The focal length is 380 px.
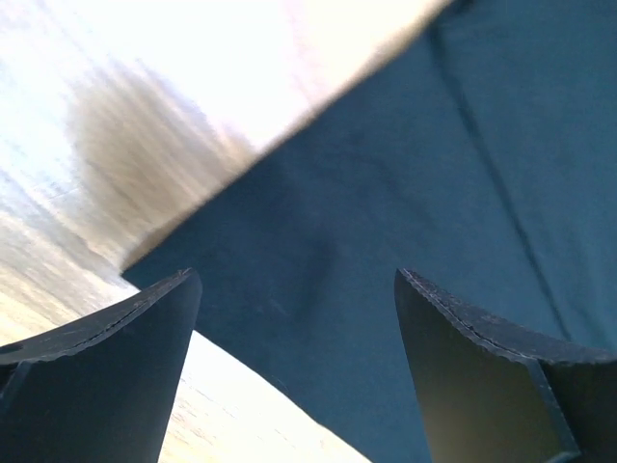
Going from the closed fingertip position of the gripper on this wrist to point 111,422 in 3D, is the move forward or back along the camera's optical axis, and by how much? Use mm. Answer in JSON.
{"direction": "back", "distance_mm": 62}

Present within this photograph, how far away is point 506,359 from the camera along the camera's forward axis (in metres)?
0.069

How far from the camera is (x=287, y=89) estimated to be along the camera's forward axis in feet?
0.544

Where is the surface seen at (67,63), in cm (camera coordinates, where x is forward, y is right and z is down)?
(13.3, -8.7, -6.2)

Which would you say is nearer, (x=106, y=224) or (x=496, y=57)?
(x=106, y=224)

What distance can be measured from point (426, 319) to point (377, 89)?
11.7 cm

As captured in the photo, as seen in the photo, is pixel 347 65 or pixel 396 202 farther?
pixel 396 202

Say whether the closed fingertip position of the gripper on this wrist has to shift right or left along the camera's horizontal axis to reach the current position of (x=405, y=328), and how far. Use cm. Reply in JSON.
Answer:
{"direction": "right", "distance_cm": 4.1}

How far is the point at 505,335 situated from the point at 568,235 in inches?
9.74

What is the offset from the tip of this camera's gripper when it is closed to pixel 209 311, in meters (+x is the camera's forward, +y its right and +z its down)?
(0.040, -0.045, 0.021)

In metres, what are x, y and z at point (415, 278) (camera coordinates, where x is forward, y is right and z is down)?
(0.132, 0.036, 0.014)

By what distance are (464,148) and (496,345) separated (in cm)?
16.3

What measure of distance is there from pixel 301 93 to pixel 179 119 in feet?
0.177

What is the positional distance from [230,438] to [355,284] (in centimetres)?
11.9

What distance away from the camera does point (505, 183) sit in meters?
0.235

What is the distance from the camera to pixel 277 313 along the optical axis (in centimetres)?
20.5

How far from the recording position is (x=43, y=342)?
79 mm

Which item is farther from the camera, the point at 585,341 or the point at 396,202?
the point at 585,341

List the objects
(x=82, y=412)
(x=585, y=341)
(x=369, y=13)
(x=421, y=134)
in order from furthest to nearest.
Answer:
1. (x=585, y=341)
2. (x=421, y=134)
3. (x=369, y=13)
4. (x=82, y=412)

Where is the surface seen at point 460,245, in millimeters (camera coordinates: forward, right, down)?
(239, 95, 5)

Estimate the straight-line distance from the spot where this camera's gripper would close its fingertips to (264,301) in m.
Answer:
0.056

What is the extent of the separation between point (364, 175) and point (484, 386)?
0.438 ft

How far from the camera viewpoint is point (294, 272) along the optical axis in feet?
0.657

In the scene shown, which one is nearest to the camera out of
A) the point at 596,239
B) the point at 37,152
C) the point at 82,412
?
the point at 82,412

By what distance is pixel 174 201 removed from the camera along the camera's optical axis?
0.164 m

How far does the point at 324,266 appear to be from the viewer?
0.676 ft

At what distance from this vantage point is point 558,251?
0.280 metres
